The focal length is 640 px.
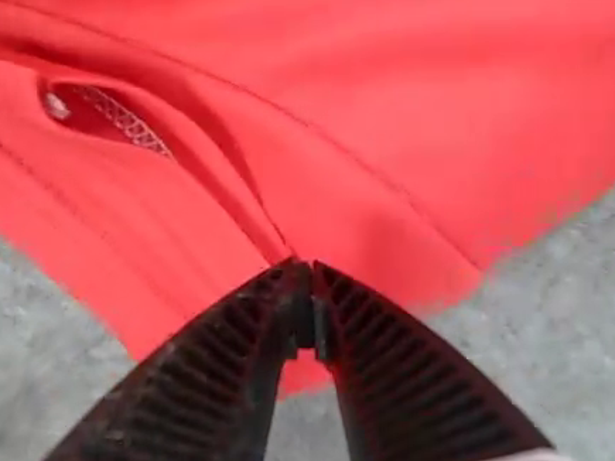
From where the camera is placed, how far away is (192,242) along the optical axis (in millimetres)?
166

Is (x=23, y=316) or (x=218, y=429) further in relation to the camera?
(x=23, y=316)

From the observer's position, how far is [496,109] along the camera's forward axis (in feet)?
0.537

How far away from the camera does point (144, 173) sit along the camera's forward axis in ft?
0.522

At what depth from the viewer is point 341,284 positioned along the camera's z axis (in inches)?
4.89

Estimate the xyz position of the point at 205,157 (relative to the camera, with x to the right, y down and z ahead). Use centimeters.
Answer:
(-2.5, -1.8, 15.9)

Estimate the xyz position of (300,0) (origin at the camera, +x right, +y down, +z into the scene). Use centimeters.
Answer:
(-0.2, -5.4, 14.9)

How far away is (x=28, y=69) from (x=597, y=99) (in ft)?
0.457

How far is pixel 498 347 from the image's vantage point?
0.199 m

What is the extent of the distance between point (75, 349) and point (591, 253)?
150mm

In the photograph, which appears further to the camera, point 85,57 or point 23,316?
point 23,316

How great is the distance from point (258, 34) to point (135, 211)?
2.08 inches

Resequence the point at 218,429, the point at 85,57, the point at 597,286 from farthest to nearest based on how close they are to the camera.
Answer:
the point at 597,286 → the point at 85,57 → the point at 218,429

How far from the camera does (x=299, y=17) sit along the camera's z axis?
0.151 meters

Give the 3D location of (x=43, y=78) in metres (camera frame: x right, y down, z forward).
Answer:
(-0.057, -0.033, 0.142)

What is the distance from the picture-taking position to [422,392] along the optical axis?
0.094 meters

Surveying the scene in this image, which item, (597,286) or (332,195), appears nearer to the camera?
(332,195)

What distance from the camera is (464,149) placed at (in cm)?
16.6

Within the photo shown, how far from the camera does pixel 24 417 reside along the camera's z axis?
0.602 feet

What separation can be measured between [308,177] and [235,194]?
0.019m

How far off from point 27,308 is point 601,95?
0.525ft

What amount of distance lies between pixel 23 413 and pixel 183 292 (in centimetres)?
5.7

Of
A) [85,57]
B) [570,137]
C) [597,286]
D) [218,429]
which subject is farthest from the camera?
[597,286]
